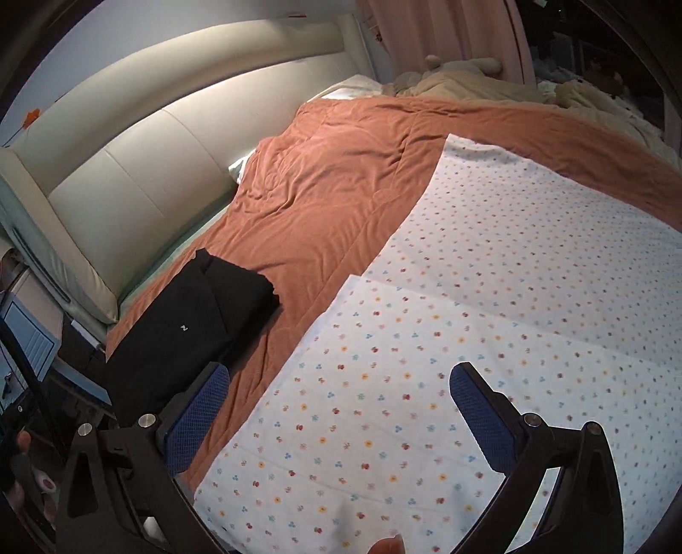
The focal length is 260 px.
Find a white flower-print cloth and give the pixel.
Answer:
[469, 333]

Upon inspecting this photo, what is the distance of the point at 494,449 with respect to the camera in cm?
6.9

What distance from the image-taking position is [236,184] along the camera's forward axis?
0.756 metres

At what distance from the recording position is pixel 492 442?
7.1 cm
